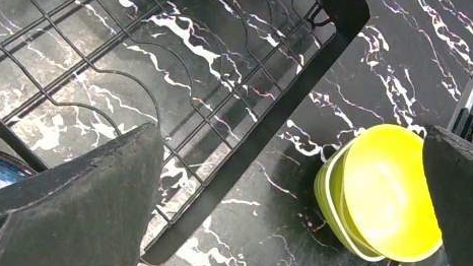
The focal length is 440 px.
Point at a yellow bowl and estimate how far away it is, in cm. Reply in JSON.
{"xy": [386, 191], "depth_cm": 41.2}
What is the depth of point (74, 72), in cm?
31.4
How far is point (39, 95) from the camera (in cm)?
29.8
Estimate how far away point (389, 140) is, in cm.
39.8
